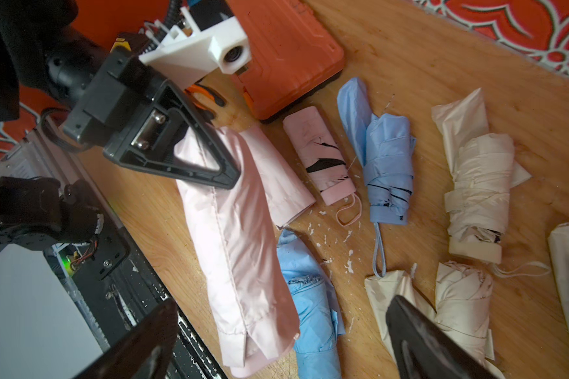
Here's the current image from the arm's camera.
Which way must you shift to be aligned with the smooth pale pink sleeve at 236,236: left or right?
My answer: left.
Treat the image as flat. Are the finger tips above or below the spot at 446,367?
The finger tips appear above the spot at 446,367 in the image.
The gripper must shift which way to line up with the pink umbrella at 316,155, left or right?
Right for the pink umbrella at 316,155.
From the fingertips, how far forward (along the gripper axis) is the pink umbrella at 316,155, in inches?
About 10.9 in.
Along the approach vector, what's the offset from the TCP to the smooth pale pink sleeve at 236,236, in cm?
Looks like 6.3 cm.
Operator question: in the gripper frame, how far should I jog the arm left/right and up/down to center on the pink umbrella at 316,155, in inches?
It's 1.9 in right and 1.3 in down.
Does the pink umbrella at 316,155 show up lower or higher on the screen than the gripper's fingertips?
The pink umbrella at 316,155 is higher in the shot.
